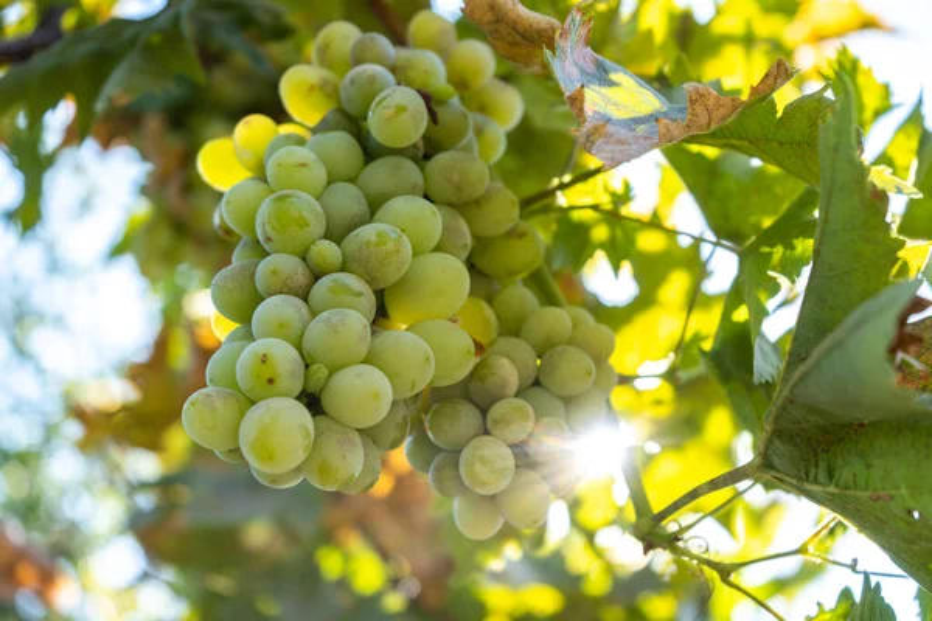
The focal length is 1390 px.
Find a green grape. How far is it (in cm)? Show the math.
Position in the image: (427, 289)
Opposite edges: (389, 312), (465, 269)
Size in pixels = √((465 - 389)² + (312 - 269)²) = 87 px
Actual size ≈ 2.2 cm
Distance from the camera = focal length · actual size / size in pixels = 1390 · 2.2 / 87 = 35.1 cm
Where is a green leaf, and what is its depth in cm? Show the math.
Position in the image: (844, 236)
Opposite edges: (797, 367), (847, 78)
Size in pixels = √((847 - 797)² + (367 - 78)²) = 293 px
Actual size ≈ 6.6 cm
Distance from the camera = focal length · actual size / size in pixels = 1390 · 6.6 / 293 = 31.3 cm
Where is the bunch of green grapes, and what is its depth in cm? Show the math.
Position in the image: (392, 286)
Opposite edges: (326, 30), (466, 533)
Size in pixels = √((466 - 326)² + (533 - 30)²) = 522 px
Actual size ≈ 13.7 cm
Distance from the camera = focal length · actual size / size in pixels = 1390 · 13.7 / 522 = 36.5 cm
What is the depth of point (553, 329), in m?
0.391
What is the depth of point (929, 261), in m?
0.361
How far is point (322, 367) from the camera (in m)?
0.323
